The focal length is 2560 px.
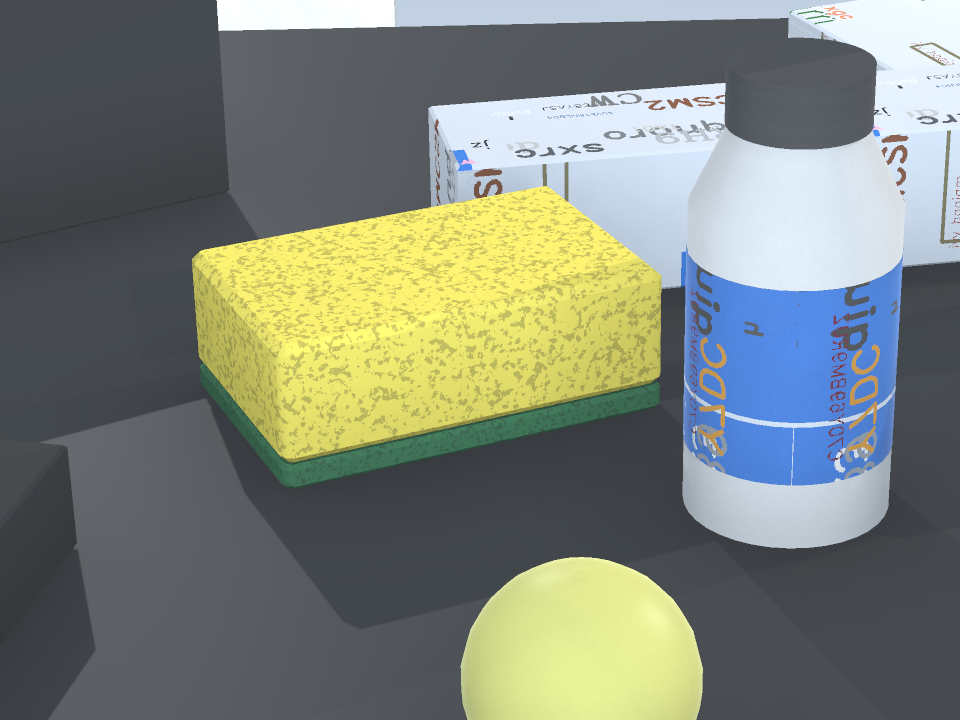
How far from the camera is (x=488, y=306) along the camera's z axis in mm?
566

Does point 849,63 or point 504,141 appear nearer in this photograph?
point 849,63

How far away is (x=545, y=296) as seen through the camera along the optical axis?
57.1 cm

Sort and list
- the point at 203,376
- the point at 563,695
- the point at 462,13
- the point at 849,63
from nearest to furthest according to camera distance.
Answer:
the point at 563,695 → the point at 849,63 → the point at 203,376 → the point at 462,13

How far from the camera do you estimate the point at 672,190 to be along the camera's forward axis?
64.3 centimetres

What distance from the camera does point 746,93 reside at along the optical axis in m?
0.506

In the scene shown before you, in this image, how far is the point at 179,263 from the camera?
0.677m

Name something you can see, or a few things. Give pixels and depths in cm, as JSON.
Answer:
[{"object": "sponge", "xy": [425, 333], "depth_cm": 56.0}]

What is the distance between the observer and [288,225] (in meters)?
0.698

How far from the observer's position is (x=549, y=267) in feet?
1.914

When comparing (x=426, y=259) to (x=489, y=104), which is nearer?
(x=426, y=259)

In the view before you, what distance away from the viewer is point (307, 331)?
0.555 m

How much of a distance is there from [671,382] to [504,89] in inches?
8.24

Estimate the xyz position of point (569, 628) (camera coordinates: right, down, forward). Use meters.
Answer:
(0.015, 0.046, 0.435)

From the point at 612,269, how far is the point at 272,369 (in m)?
0.083

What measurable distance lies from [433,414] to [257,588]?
0.066 m

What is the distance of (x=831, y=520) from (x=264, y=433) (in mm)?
127

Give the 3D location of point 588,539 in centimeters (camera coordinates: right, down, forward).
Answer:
(2.3, 3.8, 54.1)
